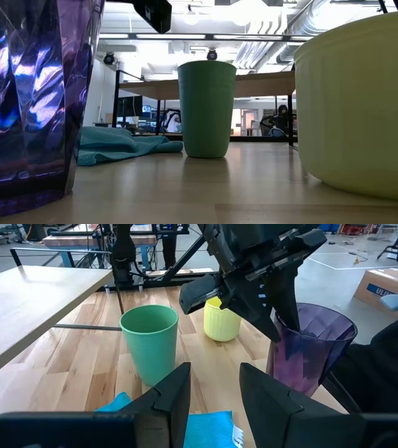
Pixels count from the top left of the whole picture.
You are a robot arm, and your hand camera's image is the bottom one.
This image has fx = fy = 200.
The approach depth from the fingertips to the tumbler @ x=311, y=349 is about 107 mm.
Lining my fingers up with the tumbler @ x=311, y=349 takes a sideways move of 111 mm to the right.
